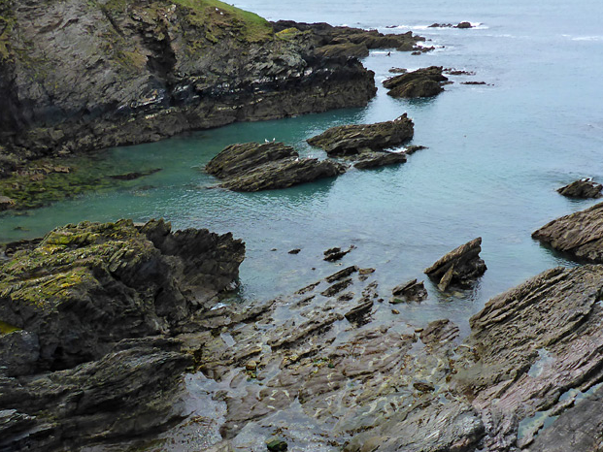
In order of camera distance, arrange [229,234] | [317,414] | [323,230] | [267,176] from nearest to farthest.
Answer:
[317,414]
[229,234]
[323,230]
[267,176]

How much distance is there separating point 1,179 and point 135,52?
25622mm

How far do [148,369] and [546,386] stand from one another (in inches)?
721

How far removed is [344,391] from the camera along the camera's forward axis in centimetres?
3143

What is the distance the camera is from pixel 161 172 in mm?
67006

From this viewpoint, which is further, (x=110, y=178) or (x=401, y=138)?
(x=401, y=138)

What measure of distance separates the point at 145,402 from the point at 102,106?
51936 millimetres

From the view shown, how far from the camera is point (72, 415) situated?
27316 mm

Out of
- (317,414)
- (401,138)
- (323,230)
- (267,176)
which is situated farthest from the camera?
(401,138)

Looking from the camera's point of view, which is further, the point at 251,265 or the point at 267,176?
the point at 267,176

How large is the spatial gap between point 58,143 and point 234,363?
148 ft

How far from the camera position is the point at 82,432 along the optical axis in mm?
27335

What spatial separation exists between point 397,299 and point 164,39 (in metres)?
54.5

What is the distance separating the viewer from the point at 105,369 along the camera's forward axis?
96.0 ft

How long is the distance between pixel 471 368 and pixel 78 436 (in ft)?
63.5

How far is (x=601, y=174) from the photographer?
2600 inches

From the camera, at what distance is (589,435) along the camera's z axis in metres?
24.5

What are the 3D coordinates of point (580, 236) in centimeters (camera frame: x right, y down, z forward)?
(2060, 79, 4808)

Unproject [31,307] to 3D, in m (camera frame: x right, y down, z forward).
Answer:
(-12.66, 3.87, 30.49)

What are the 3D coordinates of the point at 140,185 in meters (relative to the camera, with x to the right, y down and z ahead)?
(-15.29, -3.72, 62.66)

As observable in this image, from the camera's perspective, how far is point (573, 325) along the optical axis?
1327 inches

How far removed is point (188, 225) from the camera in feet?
176

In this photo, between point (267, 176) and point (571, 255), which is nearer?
point (571, 255)
